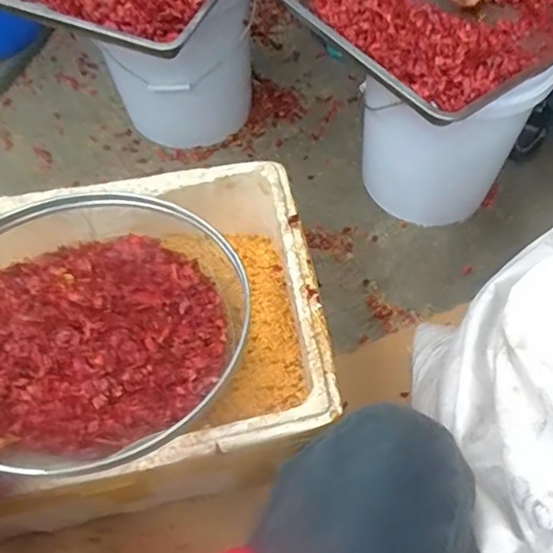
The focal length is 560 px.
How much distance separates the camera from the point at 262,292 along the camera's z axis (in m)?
0.886

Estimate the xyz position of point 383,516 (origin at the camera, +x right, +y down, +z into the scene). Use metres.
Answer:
(0.078, 0.174, 0.391)

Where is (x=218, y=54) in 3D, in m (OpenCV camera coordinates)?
(-0.104, -0.420, 1.091)

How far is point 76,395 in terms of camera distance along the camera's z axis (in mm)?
688

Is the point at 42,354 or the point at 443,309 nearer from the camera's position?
the point at 42,354

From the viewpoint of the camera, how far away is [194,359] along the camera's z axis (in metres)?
0.731

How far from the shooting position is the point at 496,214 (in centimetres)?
116.5

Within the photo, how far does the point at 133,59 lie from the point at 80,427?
2.191 feet

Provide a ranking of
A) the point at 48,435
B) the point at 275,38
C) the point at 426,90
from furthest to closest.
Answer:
the point at 275,38 → the point at 426,90 → the point at 48,435

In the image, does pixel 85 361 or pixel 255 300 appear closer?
pixel 85 361

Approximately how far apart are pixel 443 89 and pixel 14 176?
3.196 feet

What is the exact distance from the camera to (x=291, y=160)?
4.215 feet

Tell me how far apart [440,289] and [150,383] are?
0.619 metres

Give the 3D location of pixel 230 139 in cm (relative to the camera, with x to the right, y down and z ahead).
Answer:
(-9.9, -31.1, 130.7)

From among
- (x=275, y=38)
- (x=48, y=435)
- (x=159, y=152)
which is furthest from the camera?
(x=275, y=38)

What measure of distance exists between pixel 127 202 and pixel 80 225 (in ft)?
0.484

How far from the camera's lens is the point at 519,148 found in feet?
4.092

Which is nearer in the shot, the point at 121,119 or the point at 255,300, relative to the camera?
the point at 255,300

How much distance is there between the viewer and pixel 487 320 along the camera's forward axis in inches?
22.82

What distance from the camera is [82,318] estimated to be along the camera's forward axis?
720 mm

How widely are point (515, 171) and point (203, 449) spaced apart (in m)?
0.981

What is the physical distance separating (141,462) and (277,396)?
22.2 centimetres

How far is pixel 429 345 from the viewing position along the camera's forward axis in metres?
0.978
